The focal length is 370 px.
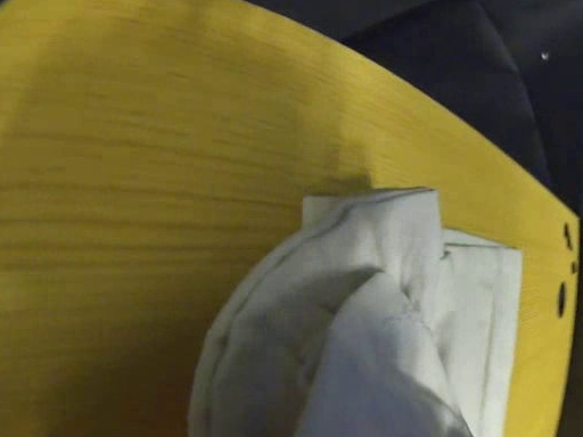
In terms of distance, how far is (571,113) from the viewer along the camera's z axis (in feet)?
1.228

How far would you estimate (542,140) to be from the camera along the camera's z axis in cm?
41.8

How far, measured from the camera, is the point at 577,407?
1.100ft

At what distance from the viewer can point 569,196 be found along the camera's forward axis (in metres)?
0.413

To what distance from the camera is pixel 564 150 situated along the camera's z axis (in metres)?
0.401
